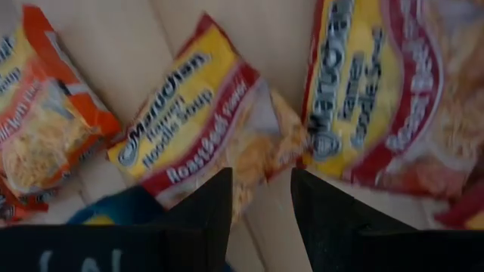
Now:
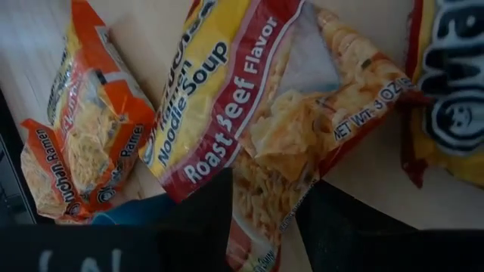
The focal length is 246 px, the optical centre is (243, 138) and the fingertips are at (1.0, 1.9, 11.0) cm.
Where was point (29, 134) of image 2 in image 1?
out of view
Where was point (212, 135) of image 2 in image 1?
[196, 151]
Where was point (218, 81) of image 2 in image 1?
[204, 115]
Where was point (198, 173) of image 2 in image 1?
[178, 176]
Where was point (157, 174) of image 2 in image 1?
[138, 174]
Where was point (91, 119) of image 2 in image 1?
[53, 127]
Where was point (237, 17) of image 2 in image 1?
[220, 76]
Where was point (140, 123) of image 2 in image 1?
[108, 134]
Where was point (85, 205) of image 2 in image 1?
[24, 206]
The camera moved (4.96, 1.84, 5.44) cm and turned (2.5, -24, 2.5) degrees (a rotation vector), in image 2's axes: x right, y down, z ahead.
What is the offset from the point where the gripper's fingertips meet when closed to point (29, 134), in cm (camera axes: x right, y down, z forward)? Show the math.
In image 1: out of view, so can't triangulate
Estimated depth ≈ 22.1 cm
Right of the camera ≈ -19.6 cm
Down from the camera ≈ -0.3 cm
Offset = (right, down, depth) - fingertips = (-19.6, -0.3, 22.1) - (1.0, 1.9, 11.0) = (-20.6, -2.2, 11.1) cm
Would closing now pinch that exact spot? no
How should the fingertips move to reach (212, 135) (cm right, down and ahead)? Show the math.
In image 1: (196, 151)
Lens distortion: small
Corrected for the turn = (196, 151) rotated by (-2.5, 24, -2.5) degrees = (302, 162)
Parallax in x = 302 - 212 = 90 px
Pixels from centre = 302 - 243 = 59 px
Depth = (focal length * move right - pixels from centre * move ahead) / parallax = (246 * 4.96 - 59 * 5.44) / 90 = (1220.16 - 320.96) / 90 = 899.2 / 90 = 10.0 cm
Right of the camera = (x - centre x) * depth / focal length = (212 - 243) * 10.0 / 246 = -1.3 cm
Down from the camera = (y - centre y) * depth / focal length = (135 - 138) * 10.0 / 246 = -0.1 cm
Offset = (right, down, depth) - fingertips = (-1.3, -0.1, 10.0) - (1.0, 1.9, 11.0) = (-2.3, -2.0, -1.0) cm
Would closing now pinch that exact spot? no
